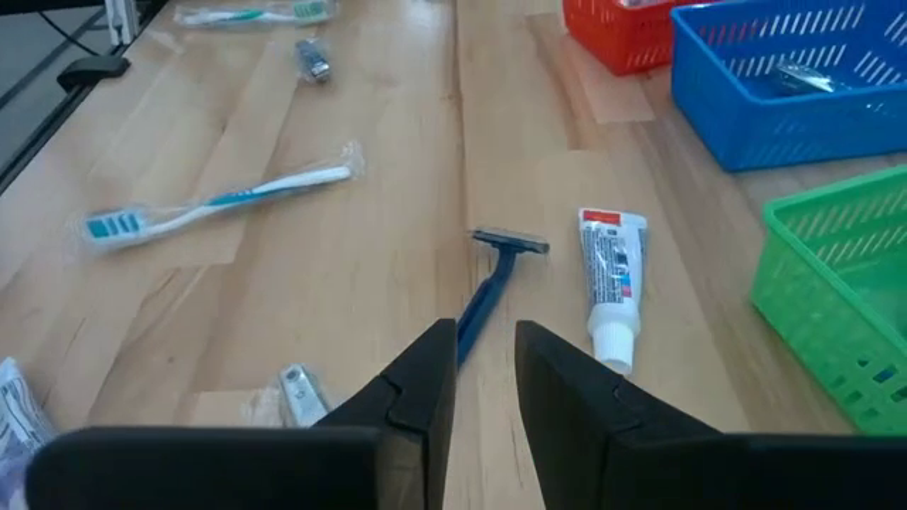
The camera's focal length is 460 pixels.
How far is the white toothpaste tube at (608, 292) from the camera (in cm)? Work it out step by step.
Actual size: about 2.4 cm
Edges: (588, 292), (642, 292)
Size in the image = 642 - 588 = 54 px
Depth = focal length * actual size / size in the image = 460 * 2.4 / 54 = 20.4 cm
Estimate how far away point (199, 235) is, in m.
0.284
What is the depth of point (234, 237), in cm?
28.0
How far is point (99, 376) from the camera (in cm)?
22.8
